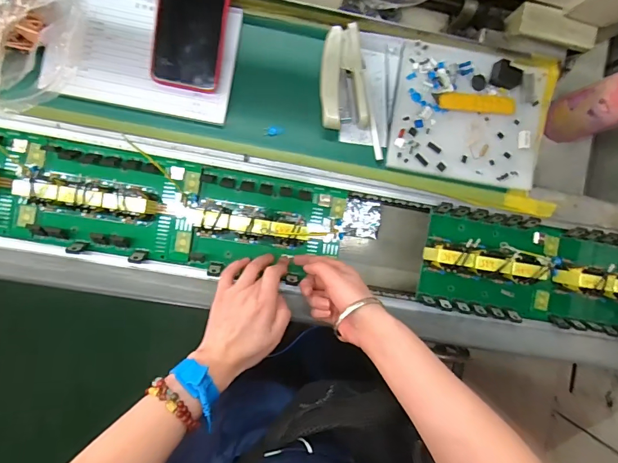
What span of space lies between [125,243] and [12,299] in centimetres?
97.3

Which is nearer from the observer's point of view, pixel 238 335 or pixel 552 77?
pixel 238 335

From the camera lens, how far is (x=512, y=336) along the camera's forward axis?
0.524 meters

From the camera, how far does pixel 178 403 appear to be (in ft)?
1.210

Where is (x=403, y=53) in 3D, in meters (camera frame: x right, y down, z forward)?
(0.117, -0.220, 0.502)

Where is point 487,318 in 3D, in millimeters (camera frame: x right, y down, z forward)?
(228, 112, 521)

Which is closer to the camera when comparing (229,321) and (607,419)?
(229,321)

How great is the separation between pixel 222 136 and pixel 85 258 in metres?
0.211

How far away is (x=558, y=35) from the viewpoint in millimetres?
580

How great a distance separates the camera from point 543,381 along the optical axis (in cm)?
79.9

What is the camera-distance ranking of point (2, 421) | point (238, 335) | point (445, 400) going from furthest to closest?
point (2, 421) > point (238, 335) > point (445, 400)

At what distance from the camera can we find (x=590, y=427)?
68.1cm

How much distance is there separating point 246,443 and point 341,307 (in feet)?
0.564

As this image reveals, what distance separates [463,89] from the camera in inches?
19.83

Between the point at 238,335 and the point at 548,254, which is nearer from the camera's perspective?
the point at 238,335

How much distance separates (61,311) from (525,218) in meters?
1.259

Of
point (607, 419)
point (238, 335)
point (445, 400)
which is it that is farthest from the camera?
point (607, 419)

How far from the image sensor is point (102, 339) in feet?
4.122

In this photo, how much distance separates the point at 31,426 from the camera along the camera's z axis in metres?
1.237

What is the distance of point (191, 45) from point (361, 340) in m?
0.369

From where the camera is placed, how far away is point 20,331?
1.196 m

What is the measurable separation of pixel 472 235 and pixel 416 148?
0.139 meters

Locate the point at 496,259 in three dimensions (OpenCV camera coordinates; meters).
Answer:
(0.220, 0.033, 0.480)
